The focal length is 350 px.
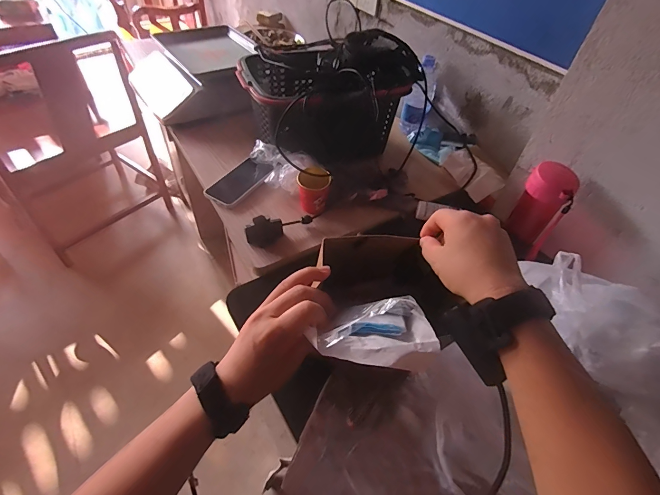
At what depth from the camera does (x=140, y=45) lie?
136.7 centimetres

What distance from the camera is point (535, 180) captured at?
1.946ft

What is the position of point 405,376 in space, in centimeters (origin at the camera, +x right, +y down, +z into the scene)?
(11.2, 19.0, 51.7)

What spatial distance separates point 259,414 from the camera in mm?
1170

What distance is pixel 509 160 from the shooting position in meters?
0.839

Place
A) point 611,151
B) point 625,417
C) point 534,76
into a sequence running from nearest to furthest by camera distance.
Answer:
point 625,417 → point 611,151 → point 534,76

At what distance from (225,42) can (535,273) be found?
102.7cm

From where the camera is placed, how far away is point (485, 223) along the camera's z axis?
0.967 ft

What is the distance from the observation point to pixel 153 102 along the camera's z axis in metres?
1.277

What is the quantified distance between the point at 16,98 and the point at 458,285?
2.187 m

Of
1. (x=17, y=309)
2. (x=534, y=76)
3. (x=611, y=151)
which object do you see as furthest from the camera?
(x=17, y=309)

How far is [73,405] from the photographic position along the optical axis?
3.845 feet

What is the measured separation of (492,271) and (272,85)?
0.778 m

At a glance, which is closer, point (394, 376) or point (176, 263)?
point (394, 376)

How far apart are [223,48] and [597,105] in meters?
0.947

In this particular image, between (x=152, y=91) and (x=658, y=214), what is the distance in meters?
1.396

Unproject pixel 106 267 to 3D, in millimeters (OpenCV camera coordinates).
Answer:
(-974, 86, 1532)

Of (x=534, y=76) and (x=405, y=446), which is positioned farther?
(x=534, y=76)

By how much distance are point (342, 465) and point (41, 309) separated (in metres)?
1.492

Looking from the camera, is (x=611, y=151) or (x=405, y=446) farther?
(x=611, y=151)

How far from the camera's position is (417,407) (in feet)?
1.634

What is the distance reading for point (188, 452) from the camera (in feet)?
0.967

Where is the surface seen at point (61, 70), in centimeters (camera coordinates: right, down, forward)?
(-86.8, -57.3, 113.3)
